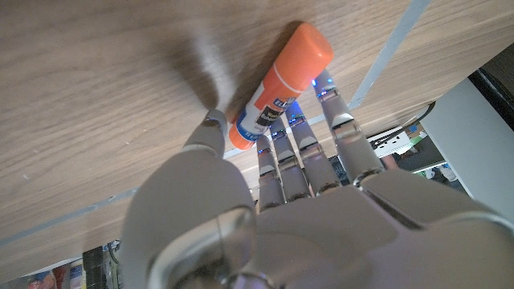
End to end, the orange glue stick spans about ten centimetres.
